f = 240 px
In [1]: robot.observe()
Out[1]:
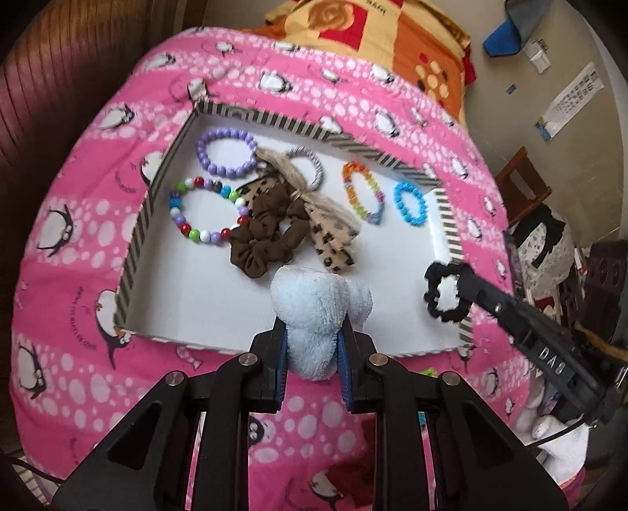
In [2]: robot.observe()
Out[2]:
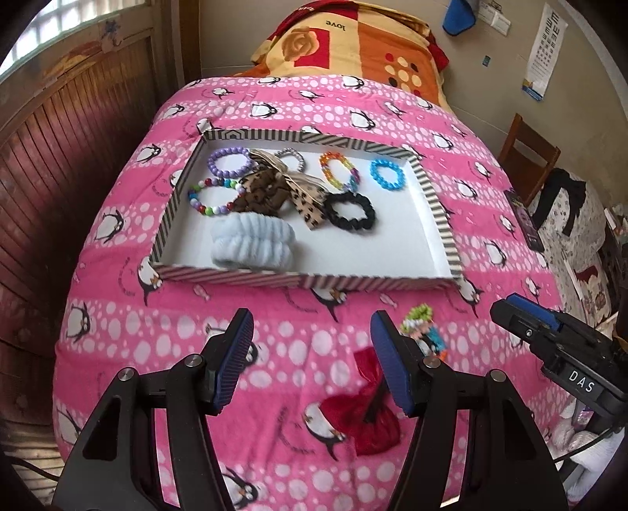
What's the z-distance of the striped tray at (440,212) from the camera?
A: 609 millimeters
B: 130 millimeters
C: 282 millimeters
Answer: C
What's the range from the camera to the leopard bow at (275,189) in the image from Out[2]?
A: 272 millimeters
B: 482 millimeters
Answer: A
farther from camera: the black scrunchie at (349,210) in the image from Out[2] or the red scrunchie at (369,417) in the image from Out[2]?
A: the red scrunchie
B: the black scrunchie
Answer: B
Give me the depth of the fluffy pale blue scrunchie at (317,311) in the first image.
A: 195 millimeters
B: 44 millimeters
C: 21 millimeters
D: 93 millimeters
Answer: D
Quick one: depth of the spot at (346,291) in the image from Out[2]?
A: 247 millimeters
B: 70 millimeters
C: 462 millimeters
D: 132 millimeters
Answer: A
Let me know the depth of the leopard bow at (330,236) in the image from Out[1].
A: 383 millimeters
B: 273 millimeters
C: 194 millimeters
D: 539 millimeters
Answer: C
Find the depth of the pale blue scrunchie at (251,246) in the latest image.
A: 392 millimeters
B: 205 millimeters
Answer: B
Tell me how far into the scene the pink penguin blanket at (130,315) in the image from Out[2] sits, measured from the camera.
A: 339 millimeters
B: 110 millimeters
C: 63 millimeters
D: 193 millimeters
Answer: D
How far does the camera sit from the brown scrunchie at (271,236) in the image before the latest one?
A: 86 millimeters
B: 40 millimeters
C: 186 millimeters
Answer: C
